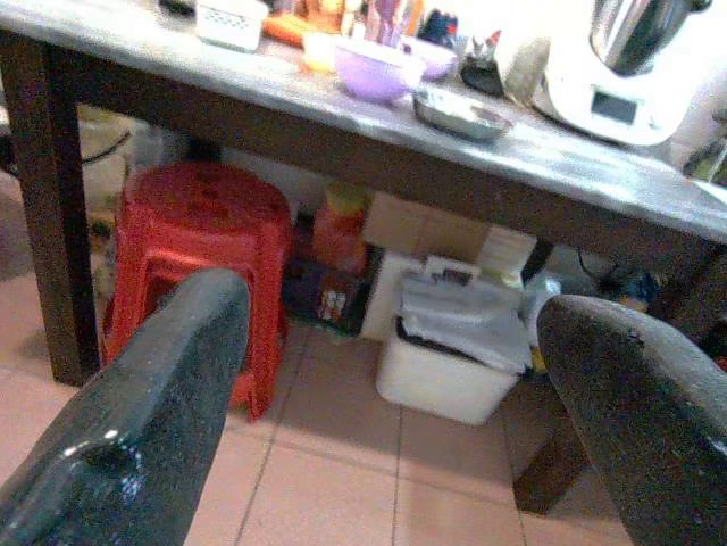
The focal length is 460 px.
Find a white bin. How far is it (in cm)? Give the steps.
Pixel: (478, 393)
Endpoints: (381, 356), (497, 407)
Apparent size = sqrt((497 - 381)^2 + (407 - 356)^2) = 127 px
Real size ≈ 30.4 cm
Distance from the camera = focal length * real size / apparent size = 460 * 30.4 / 127 = 110.1 cm
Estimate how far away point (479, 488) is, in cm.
101.4
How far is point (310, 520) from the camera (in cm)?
87.5
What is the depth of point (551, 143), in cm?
76.4
